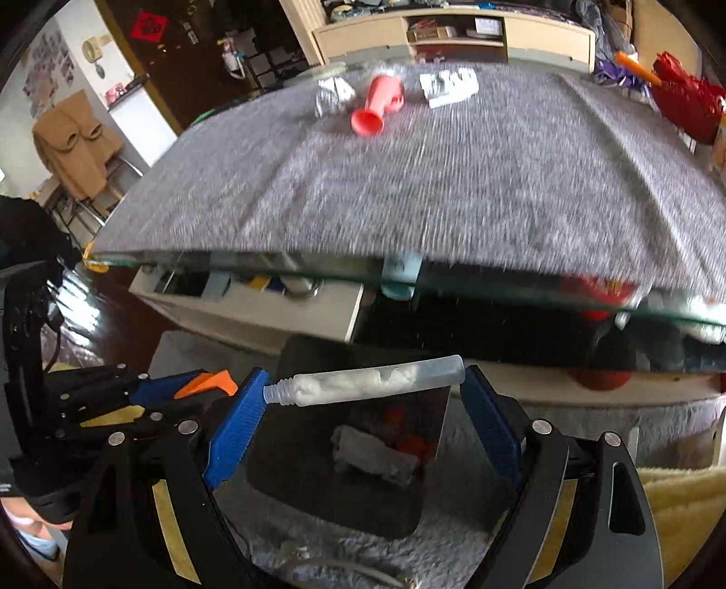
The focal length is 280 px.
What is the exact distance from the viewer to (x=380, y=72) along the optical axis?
0.759 feet

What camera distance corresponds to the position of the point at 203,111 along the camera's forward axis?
157.6 centimetres

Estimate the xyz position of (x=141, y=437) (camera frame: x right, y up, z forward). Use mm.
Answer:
(-102, -65, 86)

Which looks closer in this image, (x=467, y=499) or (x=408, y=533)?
(x=408, y=533)

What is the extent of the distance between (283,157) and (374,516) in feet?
1.16

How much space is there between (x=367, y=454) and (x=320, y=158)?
1.324 ft

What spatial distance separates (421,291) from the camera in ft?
0.47

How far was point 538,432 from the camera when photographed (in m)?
0.06

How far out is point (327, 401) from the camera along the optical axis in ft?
0.35

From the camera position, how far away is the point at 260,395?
0.10 meters

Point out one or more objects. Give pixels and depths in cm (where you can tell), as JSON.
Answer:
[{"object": "bin", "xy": [291, 471], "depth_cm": 24.5}, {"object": "clear tube", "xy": [368, 383]}, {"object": "grey cloth", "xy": [454, 181], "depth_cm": 16.0}, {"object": "white packet", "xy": [449, 86], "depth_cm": 20.9}, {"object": "foil ball", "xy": [334, 95], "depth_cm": 23.2}, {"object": "red cup", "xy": [377, 107], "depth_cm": 20.5}]

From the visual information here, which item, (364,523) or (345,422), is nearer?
(364,523)

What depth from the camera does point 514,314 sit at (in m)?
0.28

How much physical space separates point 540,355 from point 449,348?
105 mm

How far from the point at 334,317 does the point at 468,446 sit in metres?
0.32

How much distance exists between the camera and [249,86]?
1645mm

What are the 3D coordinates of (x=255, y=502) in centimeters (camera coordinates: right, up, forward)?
(-21.5, -41.2, 42.1)

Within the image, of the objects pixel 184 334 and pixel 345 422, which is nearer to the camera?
pixel 345 422
